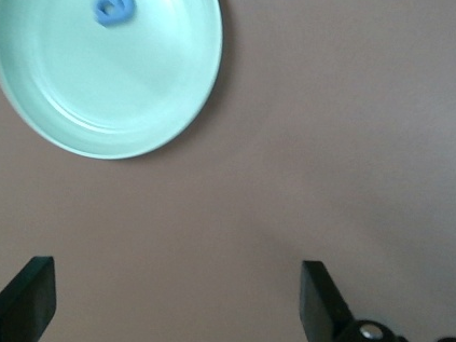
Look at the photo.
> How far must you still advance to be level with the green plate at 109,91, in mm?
About 203 mm.
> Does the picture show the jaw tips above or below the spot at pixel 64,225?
Below.
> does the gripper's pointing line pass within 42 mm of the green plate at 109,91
No
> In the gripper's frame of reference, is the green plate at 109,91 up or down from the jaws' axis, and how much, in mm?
Up 71 mm.
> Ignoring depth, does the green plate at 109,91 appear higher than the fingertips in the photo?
Yes.
